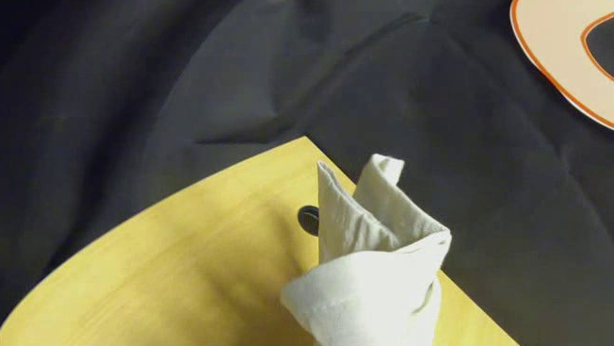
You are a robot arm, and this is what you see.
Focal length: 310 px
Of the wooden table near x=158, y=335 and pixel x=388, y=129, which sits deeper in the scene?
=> Pixel x=388, y=129
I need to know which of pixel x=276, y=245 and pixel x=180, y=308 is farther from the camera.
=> Pixel x=276, y=245
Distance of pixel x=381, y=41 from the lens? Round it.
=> Approximately 16 inches
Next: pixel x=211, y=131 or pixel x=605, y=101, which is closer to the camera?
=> Pixel x=605, y=101
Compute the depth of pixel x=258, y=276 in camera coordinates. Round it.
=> Approximately 15 inches
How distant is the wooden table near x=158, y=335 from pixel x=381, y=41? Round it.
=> Approximately 20 inches
